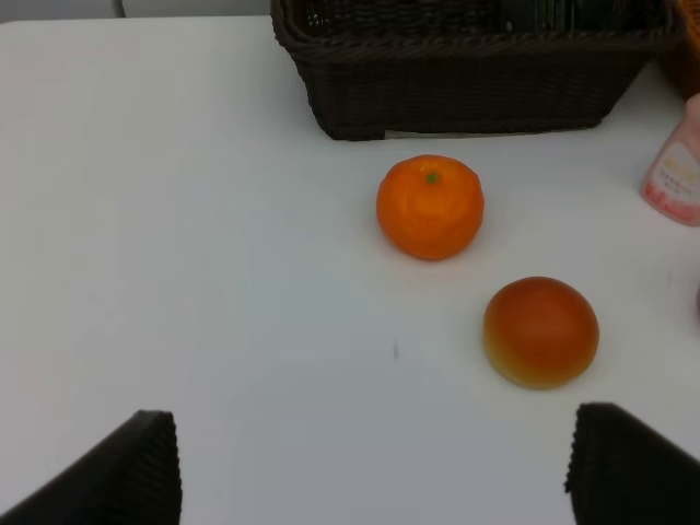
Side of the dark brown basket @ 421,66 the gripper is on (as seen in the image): left
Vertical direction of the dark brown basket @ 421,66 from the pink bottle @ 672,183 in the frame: up
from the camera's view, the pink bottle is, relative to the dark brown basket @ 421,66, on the right.
